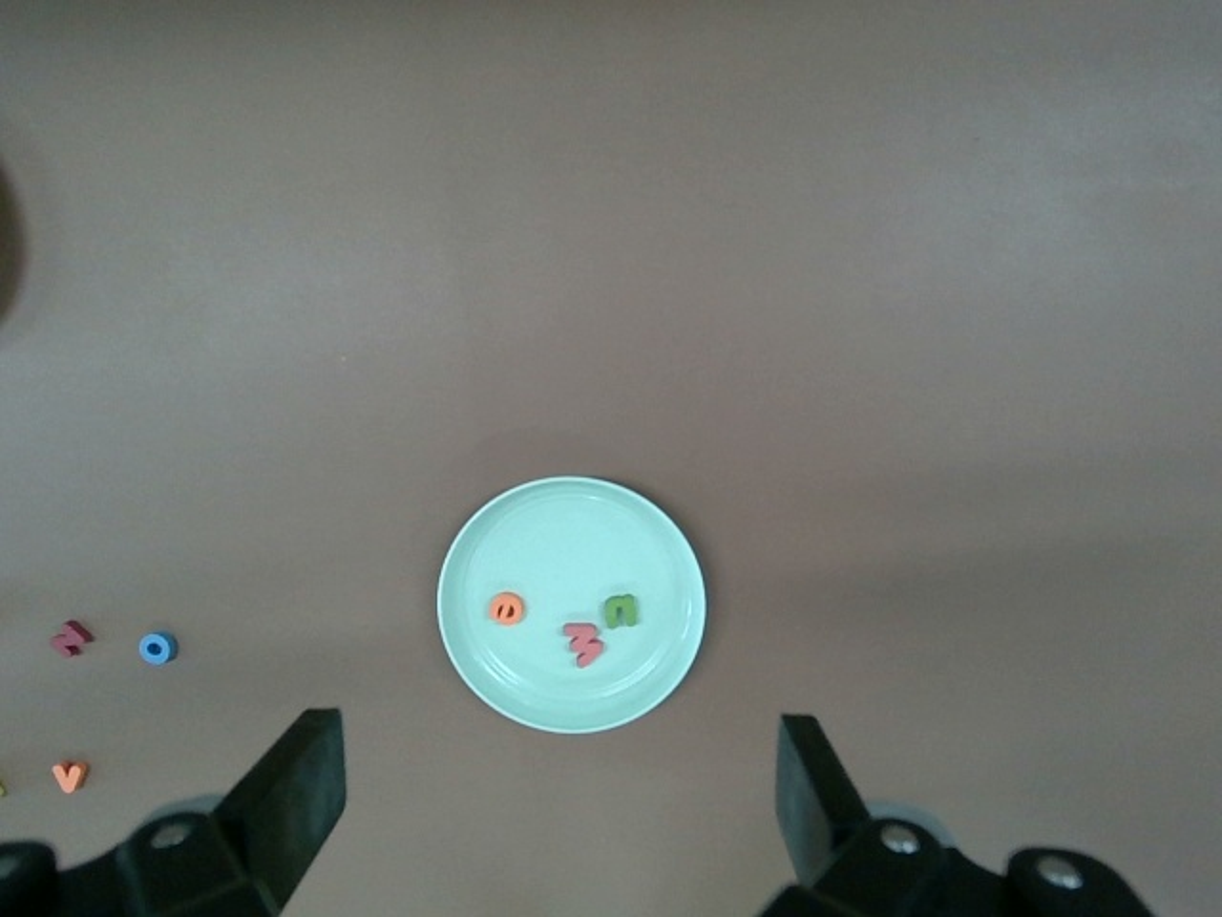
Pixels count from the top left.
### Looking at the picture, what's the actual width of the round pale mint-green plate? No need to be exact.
approximately 20 cm

